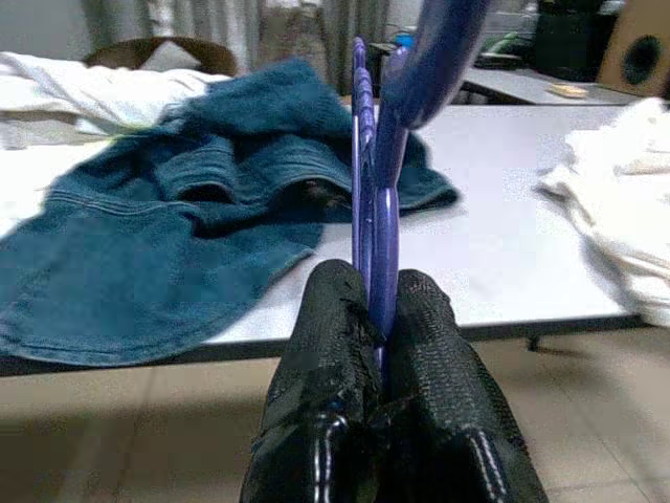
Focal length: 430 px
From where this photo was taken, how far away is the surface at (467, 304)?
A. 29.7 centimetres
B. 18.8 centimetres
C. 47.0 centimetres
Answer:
A.
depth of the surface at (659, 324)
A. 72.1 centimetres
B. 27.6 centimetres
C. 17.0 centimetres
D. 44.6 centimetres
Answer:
B.
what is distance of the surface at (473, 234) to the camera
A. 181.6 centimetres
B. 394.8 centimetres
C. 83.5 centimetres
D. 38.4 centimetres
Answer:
D.
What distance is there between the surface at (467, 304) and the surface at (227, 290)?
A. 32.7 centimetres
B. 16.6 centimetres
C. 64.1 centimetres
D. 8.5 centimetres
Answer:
B.
